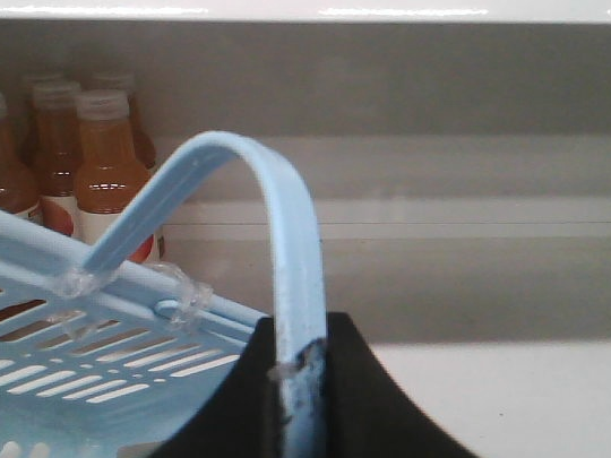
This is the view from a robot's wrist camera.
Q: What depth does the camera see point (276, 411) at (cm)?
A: 8.8 cm.
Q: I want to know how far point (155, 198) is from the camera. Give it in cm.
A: 13.6 cm.
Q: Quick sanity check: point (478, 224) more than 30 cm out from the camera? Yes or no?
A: Yes.
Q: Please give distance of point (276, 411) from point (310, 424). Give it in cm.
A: 0.6 cm.
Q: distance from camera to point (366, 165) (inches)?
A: 24.9 in.
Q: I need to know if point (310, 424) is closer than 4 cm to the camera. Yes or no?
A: No.
